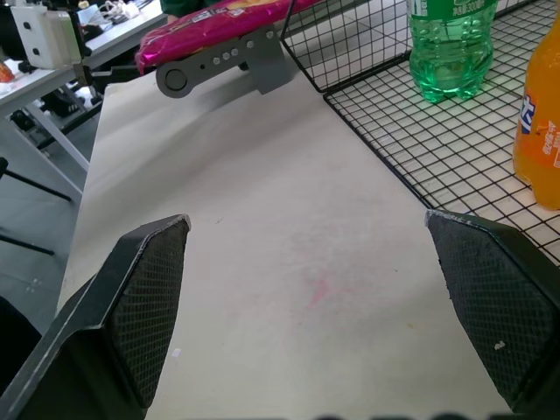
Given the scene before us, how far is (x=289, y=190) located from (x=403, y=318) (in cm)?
13.8

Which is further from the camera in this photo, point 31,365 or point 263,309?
point 263,309

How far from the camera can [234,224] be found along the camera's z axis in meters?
0.278

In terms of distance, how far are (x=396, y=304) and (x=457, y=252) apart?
112 millimetres

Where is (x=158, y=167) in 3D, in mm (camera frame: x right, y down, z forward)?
(-128, -45, 387)

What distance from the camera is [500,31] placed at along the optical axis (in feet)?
1.121

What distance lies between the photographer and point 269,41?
386 millimetres

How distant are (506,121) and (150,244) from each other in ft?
0.930

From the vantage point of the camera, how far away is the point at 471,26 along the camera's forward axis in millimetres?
245

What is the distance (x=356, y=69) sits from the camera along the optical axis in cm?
38.3

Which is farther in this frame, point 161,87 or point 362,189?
point 161,87

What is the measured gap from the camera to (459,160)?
246 millimetres

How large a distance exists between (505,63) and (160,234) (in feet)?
1.147

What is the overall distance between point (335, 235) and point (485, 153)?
122 millimetres

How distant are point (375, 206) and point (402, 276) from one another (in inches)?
2.37

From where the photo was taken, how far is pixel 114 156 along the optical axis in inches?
17.55

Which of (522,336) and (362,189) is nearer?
(522,336)

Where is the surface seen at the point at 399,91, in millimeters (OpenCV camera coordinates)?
(122, -112, 331)

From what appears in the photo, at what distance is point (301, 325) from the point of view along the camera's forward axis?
200mm

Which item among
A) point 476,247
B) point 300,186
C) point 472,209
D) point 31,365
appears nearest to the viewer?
point 31,365

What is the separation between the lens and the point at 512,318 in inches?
2.65

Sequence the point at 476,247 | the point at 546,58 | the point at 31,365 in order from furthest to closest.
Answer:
the point at 546,58, the point at 476,247, the point at 31,365

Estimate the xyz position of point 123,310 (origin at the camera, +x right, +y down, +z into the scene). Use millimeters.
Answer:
(-27, 19, 62)
